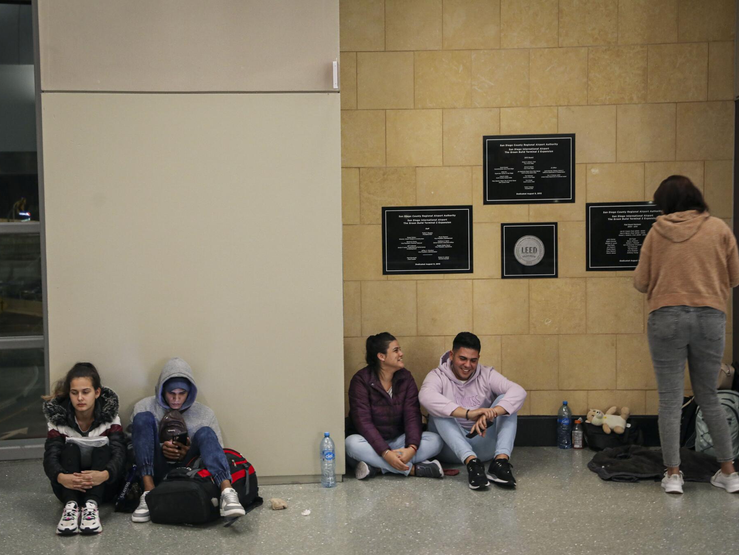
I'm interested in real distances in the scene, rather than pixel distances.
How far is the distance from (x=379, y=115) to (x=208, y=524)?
295cm

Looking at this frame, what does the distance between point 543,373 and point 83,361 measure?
3.13 meters

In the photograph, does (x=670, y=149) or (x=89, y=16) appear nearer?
(x=89, y=16)

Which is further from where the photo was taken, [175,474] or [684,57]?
[684,57]

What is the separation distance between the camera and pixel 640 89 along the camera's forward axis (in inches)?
201

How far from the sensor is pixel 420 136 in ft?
16.9

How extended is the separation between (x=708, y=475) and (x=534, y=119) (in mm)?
2612

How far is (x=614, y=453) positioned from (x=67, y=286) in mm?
3613

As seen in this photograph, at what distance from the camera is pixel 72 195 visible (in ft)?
13.9

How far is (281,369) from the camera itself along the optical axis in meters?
4.37

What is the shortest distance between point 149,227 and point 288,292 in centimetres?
91

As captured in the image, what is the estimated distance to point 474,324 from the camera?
5.22 m

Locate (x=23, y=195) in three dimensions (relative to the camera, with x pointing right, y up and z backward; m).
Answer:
(-2.43, 0.58, -5.04)

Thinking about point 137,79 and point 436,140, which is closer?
point 137,79

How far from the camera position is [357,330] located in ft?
17.0

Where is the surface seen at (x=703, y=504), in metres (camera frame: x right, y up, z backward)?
(1.81, -1.23, -3.89)

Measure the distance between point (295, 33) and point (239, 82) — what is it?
17.5 inches

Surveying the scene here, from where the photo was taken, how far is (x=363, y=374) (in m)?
4.73

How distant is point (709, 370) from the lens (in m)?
4.00

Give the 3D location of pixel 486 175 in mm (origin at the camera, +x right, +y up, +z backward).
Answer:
(840, 730, -5152)

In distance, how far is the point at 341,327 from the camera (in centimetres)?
438
